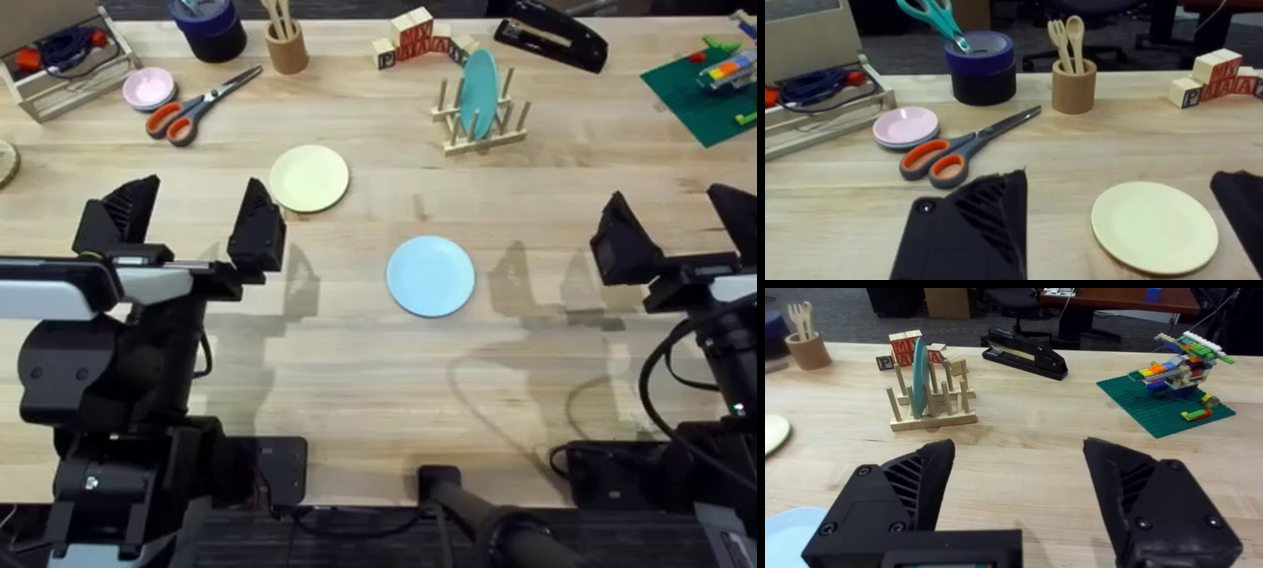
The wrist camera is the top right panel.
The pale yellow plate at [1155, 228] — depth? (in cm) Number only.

38.6

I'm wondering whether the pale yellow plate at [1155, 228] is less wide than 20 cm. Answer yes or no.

yes

